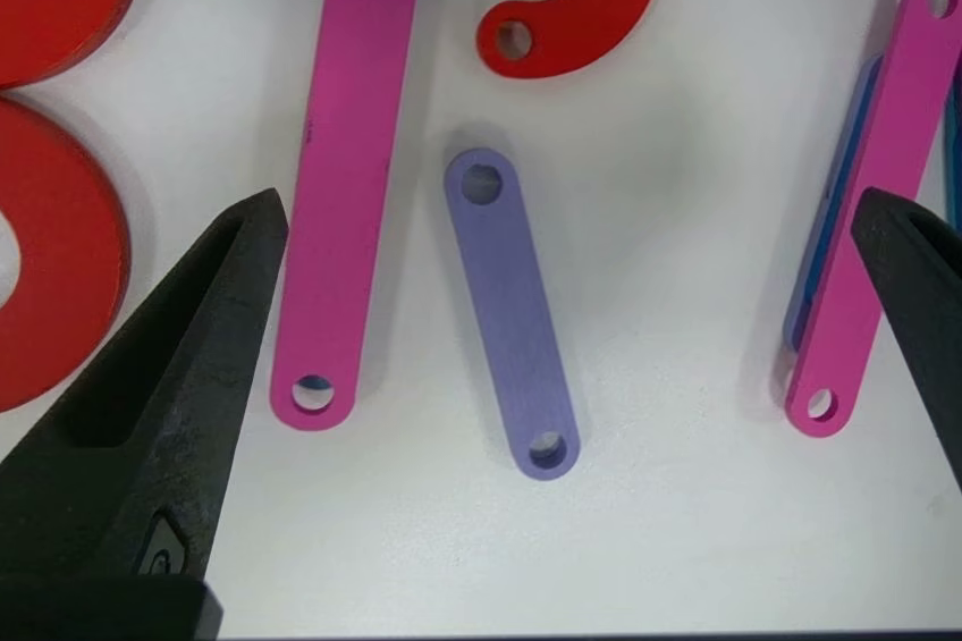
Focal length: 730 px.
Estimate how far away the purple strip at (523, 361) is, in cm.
18.8
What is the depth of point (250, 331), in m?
0.105
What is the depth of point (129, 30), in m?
0.162
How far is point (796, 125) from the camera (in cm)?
20.0
